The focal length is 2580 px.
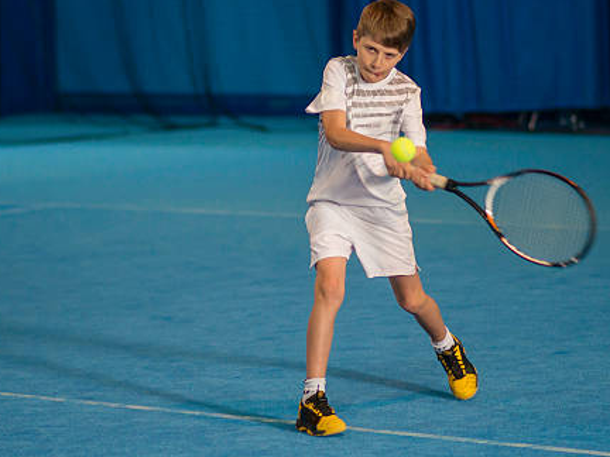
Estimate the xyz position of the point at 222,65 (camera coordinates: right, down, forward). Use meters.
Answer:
(-0.94, -1.86, 29.29)

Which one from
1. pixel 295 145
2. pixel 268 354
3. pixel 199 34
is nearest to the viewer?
pixel 268 354

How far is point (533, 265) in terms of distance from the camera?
431 inches

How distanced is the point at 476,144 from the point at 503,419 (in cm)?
1586

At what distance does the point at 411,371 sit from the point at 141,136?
17474 millimetres

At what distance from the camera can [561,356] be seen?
797cm

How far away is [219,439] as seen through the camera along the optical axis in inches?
253

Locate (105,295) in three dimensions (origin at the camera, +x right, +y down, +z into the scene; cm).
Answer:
(-78, 26, 1003)

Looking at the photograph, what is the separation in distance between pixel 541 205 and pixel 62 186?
34.0ft

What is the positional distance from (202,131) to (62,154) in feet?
13.9

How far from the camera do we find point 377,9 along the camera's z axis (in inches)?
255

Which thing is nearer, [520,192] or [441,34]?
[520,192]

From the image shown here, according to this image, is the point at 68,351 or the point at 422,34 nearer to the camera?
the point at 68,351

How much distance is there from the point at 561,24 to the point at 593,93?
2.40ft

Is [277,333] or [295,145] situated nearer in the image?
[277,333]

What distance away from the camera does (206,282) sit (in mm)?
10428

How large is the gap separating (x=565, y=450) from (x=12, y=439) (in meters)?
1.38

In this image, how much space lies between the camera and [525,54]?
81.2ft

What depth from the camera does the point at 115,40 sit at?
2985 cm

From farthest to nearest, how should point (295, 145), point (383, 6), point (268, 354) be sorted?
point (295, 145)
point (268, 354)
point (383, 6)

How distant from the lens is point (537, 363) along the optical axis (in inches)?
307

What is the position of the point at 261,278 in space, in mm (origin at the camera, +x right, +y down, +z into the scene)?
(-176, 205, 10556)

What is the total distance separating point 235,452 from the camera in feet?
20.4
